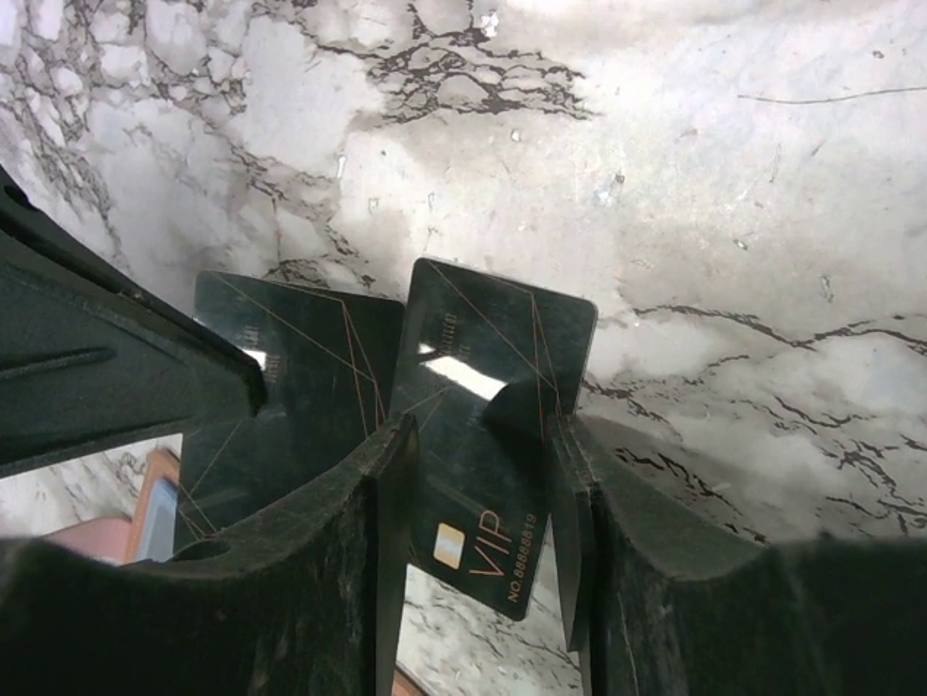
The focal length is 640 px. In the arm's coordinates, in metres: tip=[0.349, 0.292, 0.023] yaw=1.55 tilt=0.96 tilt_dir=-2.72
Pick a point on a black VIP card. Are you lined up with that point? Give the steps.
Black VIP card: pixel (497, 334)
Where the gripper would land if lowered vertically: (509, 420)
Error right in the picture ~ -0.003 m
Error up in the picture ~ 0.022 m
Picture right, in the arm's axes = (cos(yaw), sin(yaw)) = (cos(1.55), sin(1.55)) = (0.021, 1.000)
Picture up, in the arm's axes = (-sin(yaw), cos(yaw)) = (-1.000, 0.021)
Move = error right * picture right + error up * picture up = -0.003 * (0.021, 1.000) + 0.022 * (-1.000, 0.021) = (-0.022, -0.003) m
New position = tip + move = (0.349, 0.292) + (-0.022, -0.003) = (0.327, 0.289) m
Length of the move = sqrt((-0.022)**2 + (-0.003)**2) = 0.022 m
Lined up (within 0.02 m)? 0.022 >= 0.02, so no
